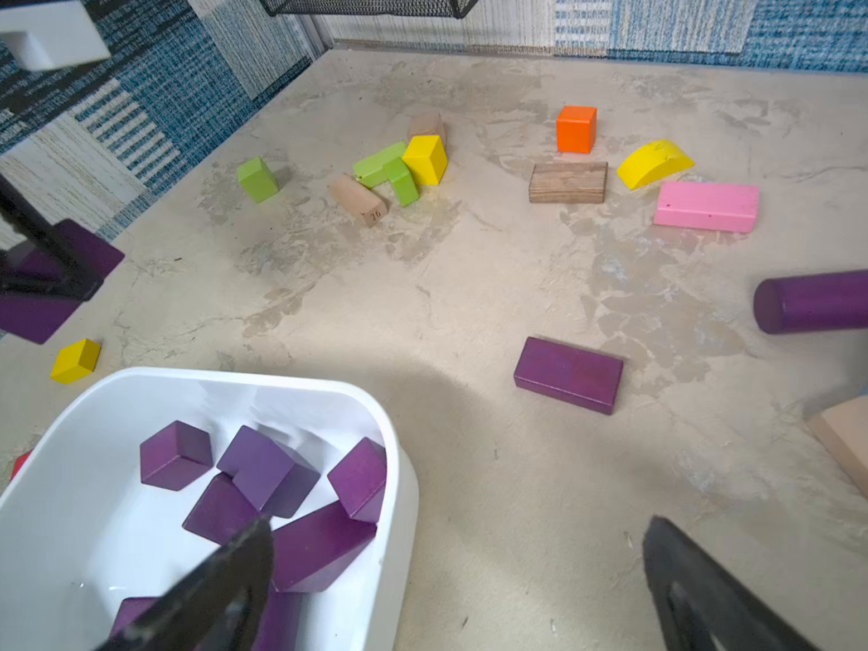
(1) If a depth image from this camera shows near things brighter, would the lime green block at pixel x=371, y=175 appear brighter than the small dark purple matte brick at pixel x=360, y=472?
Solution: no
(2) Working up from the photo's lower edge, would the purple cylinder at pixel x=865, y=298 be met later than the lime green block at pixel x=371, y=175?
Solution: no
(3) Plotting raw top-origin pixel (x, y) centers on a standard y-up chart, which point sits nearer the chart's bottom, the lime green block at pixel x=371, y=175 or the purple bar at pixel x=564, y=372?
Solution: the lime green block
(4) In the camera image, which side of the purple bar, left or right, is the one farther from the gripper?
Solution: right
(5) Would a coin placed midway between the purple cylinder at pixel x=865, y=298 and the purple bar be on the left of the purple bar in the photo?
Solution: no
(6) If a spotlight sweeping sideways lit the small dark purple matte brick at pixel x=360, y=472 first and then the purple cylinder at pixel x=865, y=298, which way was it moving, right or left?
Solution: right
